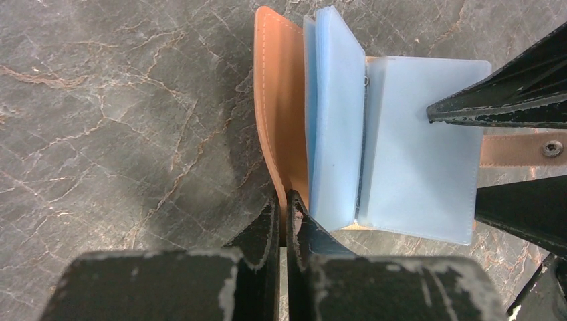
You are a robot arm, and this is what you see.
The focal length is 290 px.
How far does the camera sit from the point at (121, 61)? Round it. Answer: Depth: 5 in.
How far are the point at (226, 140) and the point at (433, 150) from each other? Round it. Answer: It's about 4 in.
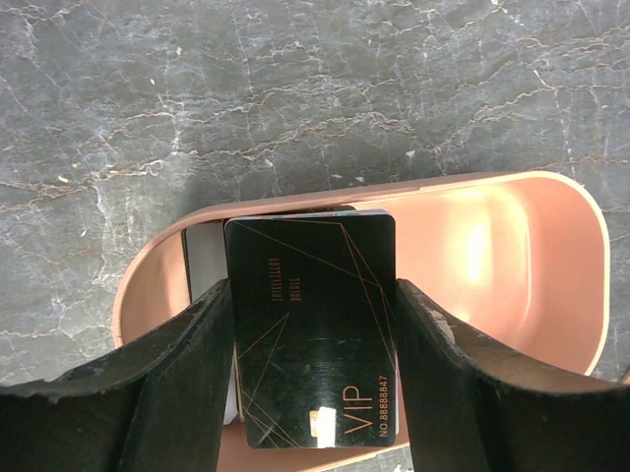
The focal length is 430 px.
How far does the camera sit from the point at (404, 392)? Round it. Answer: Depth: 5 in.
How far are the point at (140, 270) and the point at (404, 392) from each other? Round it. Answer: It's about 4 in.
